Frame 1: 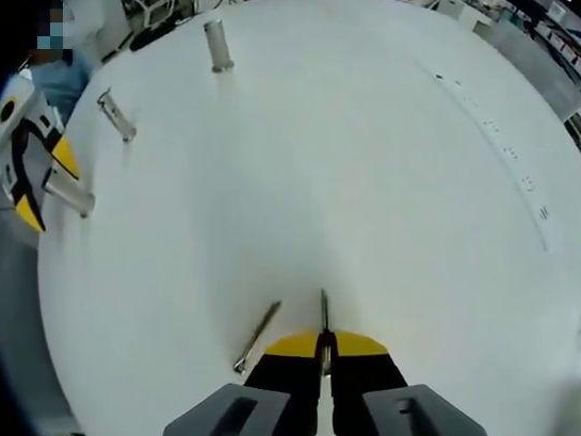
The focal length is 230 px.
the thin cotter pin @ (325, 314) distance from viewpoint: 12 cm
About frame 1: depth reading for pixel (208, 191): 15 cm
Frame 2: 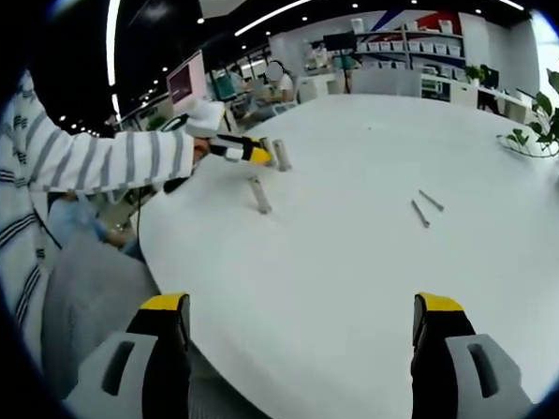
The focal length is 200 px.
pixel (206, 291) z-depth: 22 cm
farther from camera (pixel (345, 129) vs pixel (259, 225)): pixel (345, 129)
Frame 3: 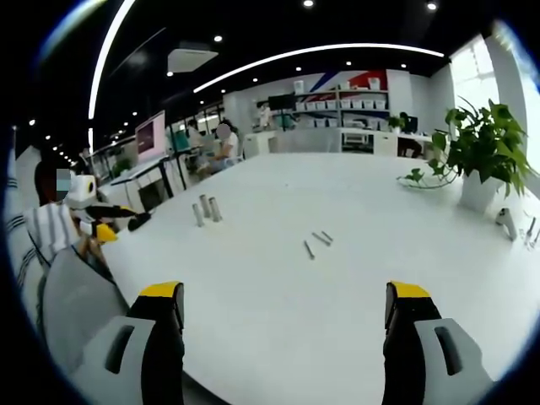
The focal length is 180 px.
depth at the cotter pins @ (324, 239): 34 cm
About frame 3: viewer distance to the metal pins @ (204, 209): 48 cm
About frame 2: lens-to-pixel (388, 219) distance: 22 cm
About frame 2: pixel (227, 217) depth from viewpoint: 33 cm
